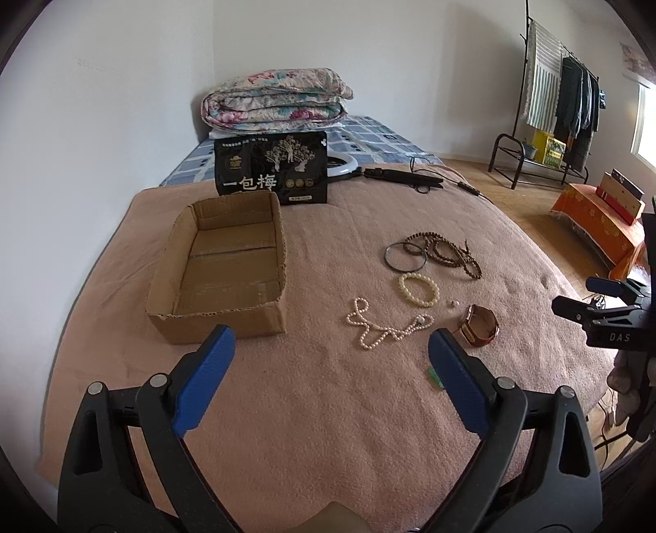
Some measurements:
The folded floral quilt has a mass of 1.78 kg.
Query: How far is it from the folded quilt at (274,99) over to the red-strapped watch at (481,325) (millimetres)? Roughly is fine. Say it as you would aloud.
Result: One thousand two hundred eleven millimetres.
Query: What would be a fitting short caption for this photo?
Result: Jewellery and a box on a bed
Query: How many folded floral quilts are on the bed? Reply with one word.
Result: One
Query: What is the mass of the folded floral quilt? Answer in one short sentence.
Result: The folded floral quilt has a mass of 1.78 kg.
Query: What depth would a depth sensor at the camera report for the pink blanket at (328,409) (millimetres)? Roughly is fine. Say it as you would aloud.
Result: Two hundred twenty-one millimetres.
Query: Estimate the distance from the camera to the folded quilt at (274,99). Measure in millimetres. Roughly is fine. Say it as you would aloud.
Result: One thousand sixteen millimetres.
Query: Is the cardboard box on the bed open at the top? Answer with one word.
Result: Yes
